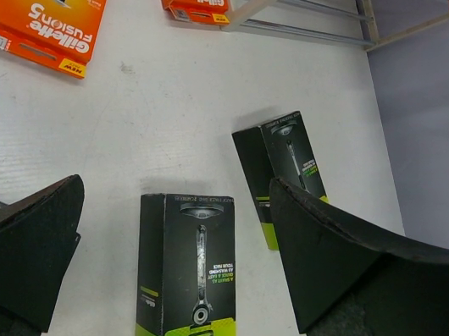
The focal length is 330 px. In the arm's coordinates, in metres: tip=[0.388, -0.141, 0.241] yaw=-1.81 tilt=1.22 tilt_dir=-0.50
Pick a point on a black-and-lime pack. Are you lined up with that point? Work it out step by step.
Black-and-lime pack: pixel (185, 305)
Where the gripper would land if lowered vertically: (55, 205)
Offset right in the image ≈ 0.125 m
Offset up in the image ≈ -0.096 m
Image right, in the arm's axes = (cos(yaw), sin(yaw)) = (cos(-1.81), sin(-1.81)) = (-0.237, -0.972)
Image up, in the arm's axes = (-sin(yaw), cos(yaw)) = (0.972, -0.237)
Move = offset right * image right + offset up * image up = 0.125 * (-0.237, -0.972) + (-0.096) * (0.972, -0.237) = (-0.123, -0.099) m
New position = tip + move = (0.388, -0.141) + (-0.123, -0.099) = (0.265, -0.240) m
Length of the move = sqrt((-0.123)^2 + (-0.099)^2) = 0.158 m
Lined up (within 0.02 m)? 0.158 >= 0.02, so no
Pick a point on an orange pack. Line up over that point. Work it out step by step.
Orange pack: pixel (47, 9)
Where the gripper would land if lowered vertically: (55, 205)
Offset right in the image ≈ -0.036 m
Offset up in the image ≈ 0.190 m
Image right, in the arm's axes = (cos(yaw), sin(yaw)) = (cos(-1.81), sin(-1.81)) = (-0.237, -0.972)
Image up, in the arm's axes = (-sin(yaw), cos(yaw)) = (0.972, -0.237)
Move = offset right * image right + offset up * image up = -0.036 * (-0.237, -0.972) + 0.190 * (0.972, -0.237) = (0.193, -0.010) m
New position = tip + move = (0.388, -0.141) + (0.193, -0.010) = (0.581, -0.151) m
Length of the move = sqrt(0.193^2 + (-0.010)^2) = 0.193 m
Lined up already (within 0.02 m)? 0.193 >= 0.02, so no
